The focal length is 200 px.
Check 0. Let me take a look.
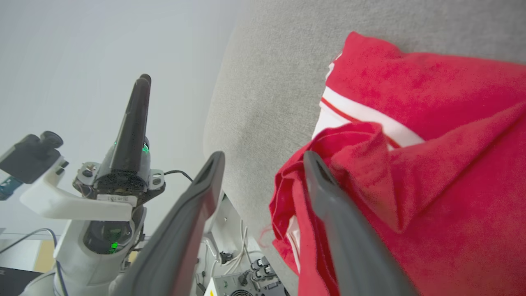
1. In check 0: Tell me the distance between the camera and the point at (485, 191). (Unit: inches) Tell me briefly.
Approximately 3.3 inches.
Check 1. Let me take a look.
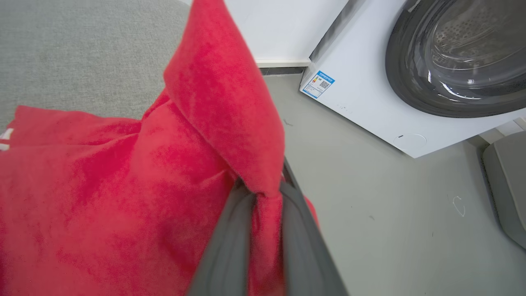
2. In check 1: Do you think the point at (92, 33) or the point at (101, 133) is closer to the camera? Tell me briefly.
The point at (101, 133), it seems.
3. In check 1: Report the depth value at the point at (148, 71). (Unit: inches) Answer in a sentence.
The depth is 7.1 inches.
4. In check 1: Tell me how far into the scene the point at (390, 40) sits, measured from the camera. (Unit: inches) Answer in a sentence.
It's about 19.6 inches away.
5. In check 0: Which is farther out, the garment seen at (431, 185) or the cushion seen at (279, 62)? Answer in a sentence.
The farther one is the cushion.
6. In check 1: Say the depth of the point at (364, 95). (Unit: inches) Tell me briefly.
Roughly 24.7 inches from the viewpoint.
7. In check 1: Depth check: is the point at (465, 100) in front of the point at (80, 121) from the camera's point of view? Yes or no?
no
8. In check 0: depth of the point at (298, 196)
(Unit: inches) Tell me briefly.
4.7 inches, roughly.
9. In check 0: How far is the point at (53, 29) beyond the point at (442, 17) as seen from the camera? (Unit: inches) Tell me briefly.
Around 14.3 inches deeper.
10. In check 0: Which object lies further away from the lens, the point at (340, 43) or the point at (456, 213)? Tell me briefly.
Farther: the point at (340, 43)
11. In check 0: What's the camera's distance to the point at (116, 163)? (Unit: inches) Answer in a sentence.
Its depth is about 7.2 inches.
